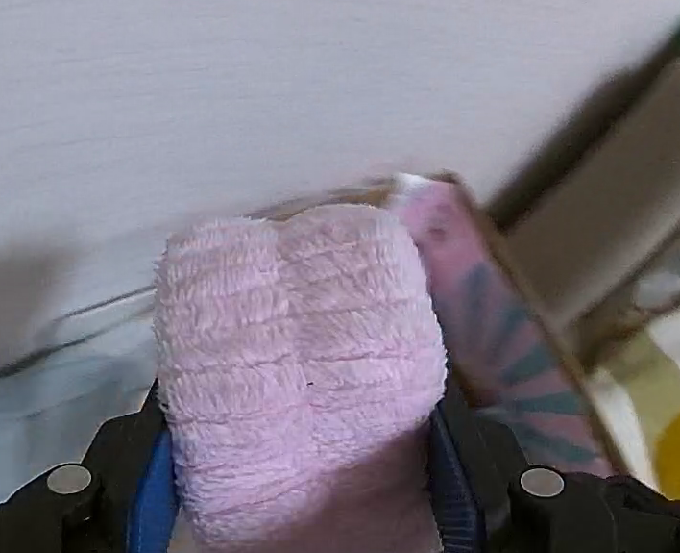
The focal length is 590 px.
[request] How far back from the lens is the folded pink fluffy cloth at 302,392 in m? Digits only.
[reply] 0.100
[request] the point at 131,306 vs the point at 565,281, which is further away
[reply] point at 565,281
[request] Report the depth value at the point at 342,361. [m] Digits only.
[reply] 0.101
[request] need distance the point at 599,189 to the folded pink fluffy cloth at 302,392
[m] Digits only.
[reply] 0.517
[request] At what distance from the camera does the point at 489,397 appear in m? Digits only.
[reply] 0.394
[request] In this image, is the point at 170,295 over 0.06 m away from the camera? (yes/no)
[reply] Yes.
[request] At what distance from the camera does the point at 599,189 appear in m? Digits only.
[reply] 0.534
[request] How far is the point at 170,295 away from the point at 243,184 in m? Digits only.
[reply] 0.200
